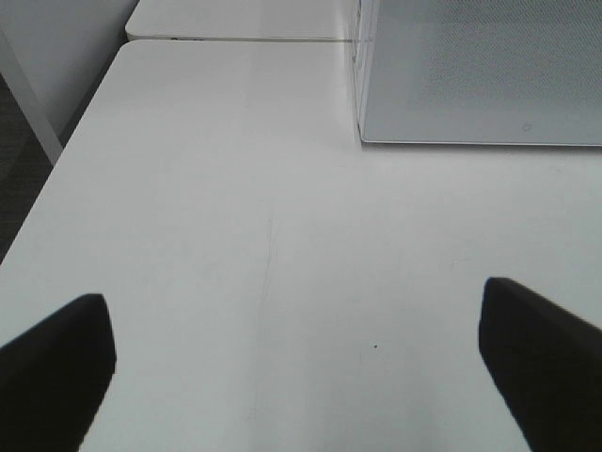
**How far from the camera would you say the spot at <371, 15> is?**
43.9 centimeters.

**Let me check the distance from the spot at <25, 406> to the spot at <71, 427>.**
1.9 centimeters.

**depth from camera for the spot at <71, 427>**
10.0 centimeters.

**How far does the spot at <25, 406> lie from the point of view of this shot?**
8.5 centimeters.

**Does the spot at <274, 439> fall at a range of less than 20 centimeters from the camera?**
No.

**Which is nearer to us in this shot, the spot at <388, 277> or the spot at <519, 190>?**
The spot at <388, 277>.

**Camera-to-spot at <475, 116> range?**
50.5 centimeters.

